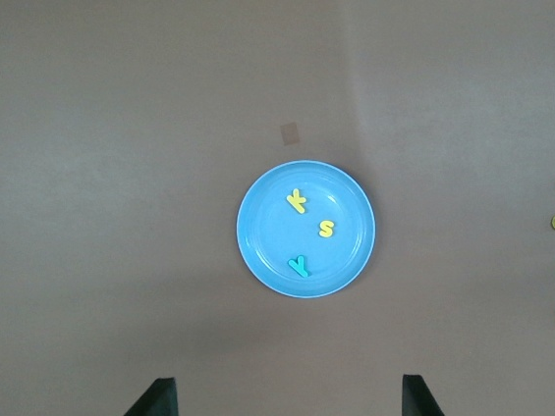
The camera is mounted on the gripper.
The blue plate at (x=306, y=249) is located 40.3 cm from the end effector's fingertips.
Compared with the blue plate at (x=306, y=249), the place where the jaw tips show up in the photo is lower.
